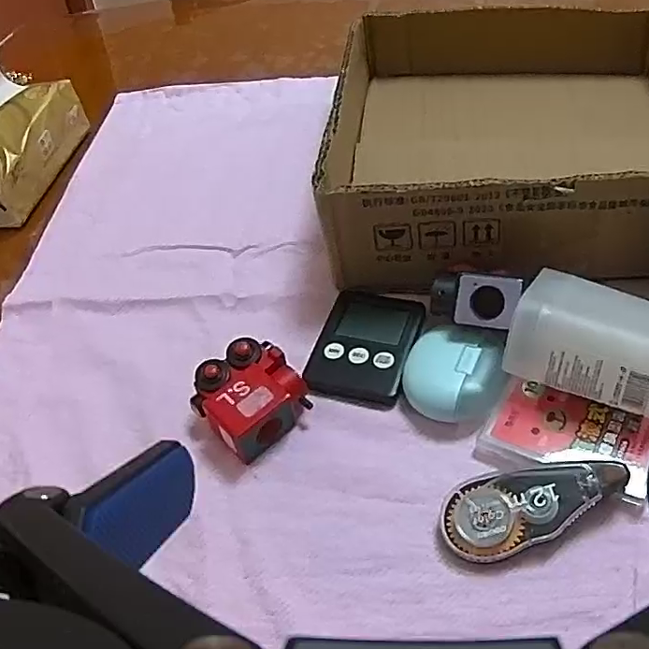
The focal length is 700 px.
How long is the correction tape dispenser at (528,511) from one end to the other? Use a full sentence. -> The object referred to as the correction tape dispenser at (528,511) is roughly 9.0 centimetres long.
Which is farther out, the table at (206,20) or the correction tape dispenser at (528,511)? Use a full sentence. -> Of the pair the table at (206,20) and the correction tape dispenser at (528,511), the one farther out is the table.
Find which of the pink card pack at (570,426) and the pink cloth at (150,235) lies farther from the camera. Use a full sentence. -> Comparing the pink card pack at (570,426) with the pink cloth at (150,235), the object at greater depth is the pink cloth.
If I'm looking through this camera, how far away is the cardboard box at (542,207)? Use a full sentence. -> The camera is separated from the cardboard box at (542,207) by 36.6 centimetres.
